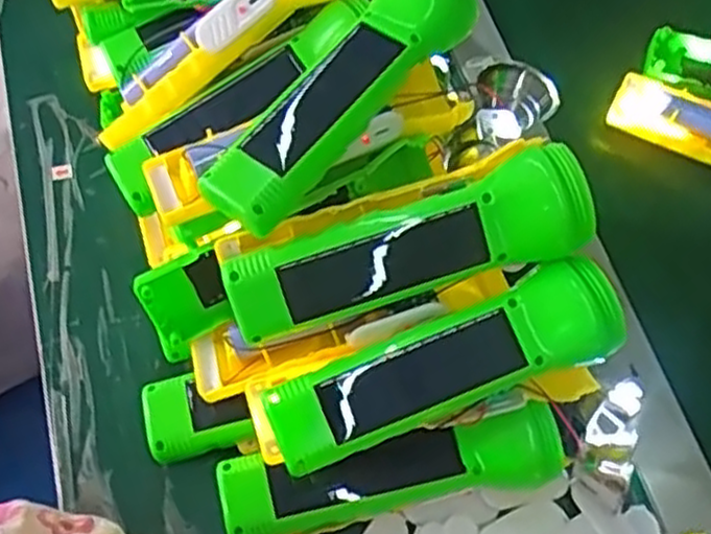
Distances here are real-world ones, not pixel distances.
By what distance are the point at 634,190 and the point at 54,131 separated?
0.380 m

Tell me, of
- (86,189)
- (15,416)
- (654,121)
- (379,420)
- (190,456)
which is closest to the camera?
(379,420)

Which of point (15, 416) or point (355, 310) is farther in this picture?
point (15, 416)

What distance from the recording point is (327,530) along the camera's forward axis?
387mm

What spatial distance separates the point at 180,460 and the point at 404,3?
25.7 cm

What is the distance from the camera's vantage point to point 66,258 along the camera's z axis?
1.487ft

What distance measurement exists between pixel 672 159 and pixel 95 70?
39.0 cm

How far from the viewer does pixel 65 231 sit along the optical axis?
0.460 m

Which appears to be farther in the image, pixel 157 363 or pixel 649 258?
pixel 649 258

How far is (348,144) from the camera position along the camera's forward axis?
372mm

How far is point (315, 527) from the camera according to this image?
1.249 feet

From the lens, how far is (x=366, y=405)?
35.4 cm

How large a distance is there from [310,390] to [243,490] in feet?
0.215

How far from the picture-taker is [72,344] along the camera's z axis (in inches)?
17.04

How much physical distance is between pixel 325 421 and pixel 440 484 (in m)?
0.069

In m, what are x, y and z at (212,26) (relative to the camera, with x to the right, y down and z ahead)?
(-0.076, -0.127, 0.412)

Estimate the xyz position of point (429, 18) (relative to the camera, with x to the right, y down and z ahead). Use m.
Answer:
(0.035, -0.120, 0.385)

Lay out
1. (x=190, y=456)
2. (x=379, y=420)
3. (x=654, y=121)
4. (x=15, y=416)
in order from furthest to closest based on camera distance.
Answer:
(x=15, y=416) > (x=654, y=121) > (x=190, y=456) > (x=379, y=420)

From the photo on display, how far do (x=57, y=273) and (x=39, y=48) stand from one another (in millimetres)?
162

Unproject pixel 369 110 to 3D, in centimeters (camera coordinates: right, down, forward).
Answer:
(0.6, -7.3, 37.1)

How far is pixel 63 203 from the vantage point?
473 mm

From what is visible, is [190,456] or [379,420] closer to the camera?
[379,420]

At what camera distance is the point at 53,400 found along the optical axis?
0.416 metres
